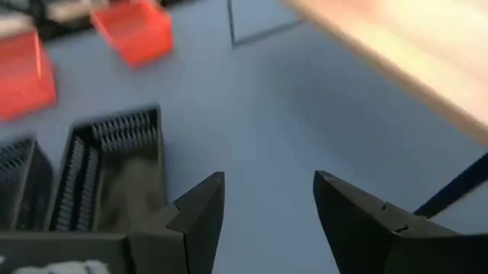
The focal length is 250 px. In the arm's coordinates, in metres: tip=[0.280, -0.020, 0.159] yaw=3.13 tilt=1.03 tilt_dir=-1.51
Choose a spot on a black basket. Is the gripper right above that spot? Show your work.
Black basket: at (26, 170)
Going straight down, the gripper lands at: (274, 262)
Gap right in the image ~ -0.267 m
Gap up in the image ~ 0.084 m
Image right, in the arm's axes = (cos(yaw), sin(yaw)) = (cos(3.13), sin(3.13)) = (-1.000, 0.012)
Image up, in the arm's axes = (-sin(yaw), cos(yaw)) = (-0.012, -1.000)
Move = gap right * image right + gap up * image up = -0.267 * (-1.000, 0.012) + 0.084 * (-0.012, -1.000) = (0.266, -0.087) m
New position = tip + move = (0.280, -0.020) + (0.266, -0.087) = (0.546, -0.107) m
Length of the move = sqrt(0.266**2 + (-0.087)**2) = 0.280 m
Lined up (within 0.02 m)? 0.280 >= 0.02, so no
